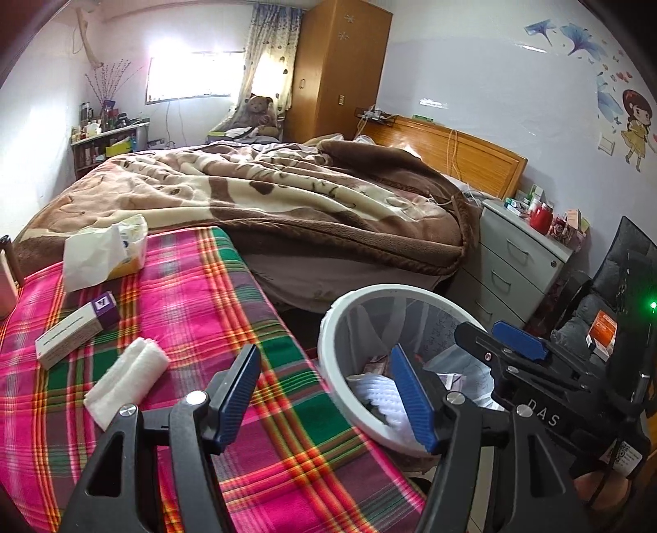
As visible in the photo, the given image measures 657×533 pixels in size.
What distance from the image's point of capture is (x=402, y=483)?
0.152 metres

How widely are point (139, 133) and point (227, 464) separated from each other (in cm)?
243.6

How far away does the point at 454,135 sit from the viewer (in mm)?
1162

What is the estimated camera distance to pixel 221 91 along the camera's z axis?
180.8 centimetres

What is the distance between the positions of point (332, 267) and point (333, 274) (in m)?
0.015

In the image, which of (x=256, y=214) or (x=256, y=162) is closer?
(x=256, y=214)

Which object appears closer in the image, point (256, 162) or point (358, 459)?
point (358, 459)

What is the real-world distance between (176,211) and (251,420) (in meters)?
0.531

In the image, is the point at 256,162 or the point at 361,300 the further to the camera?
the point at 256,162

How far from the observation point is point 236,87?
5.909ft

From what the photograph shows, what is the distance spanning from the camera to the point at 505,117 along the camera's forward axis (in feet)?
2.978

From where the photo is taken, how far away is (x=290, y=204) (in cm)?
66.4

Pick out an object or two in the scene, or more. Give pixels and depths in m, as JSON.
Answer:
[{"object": "round white plastic bin", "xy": [328, 340], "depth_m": 0.256}]

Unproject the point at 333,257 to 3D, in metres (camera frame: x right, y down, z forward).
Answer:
(0.019, -0.060, 0.578)

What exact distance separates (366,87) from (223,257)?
2.146 m

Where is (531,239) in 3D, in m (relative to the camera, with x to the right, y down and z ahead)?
(0.705, -0.151, 0.645)

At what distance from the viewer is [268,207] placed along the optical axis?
2.138 feet

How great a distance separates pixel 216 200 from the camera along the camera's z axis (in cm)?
66.3
